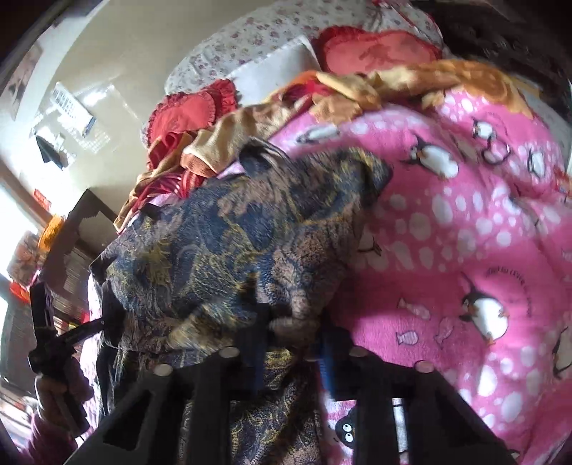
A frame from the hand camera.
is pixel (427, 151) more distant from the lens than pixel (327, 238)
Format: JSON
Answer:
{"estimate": true}
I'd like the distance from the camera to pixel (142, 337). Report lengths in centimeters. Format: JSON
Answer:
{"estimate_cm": 21.7}
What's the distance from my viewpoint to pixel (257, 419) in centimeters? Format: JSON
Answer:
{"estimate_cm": 12.4}
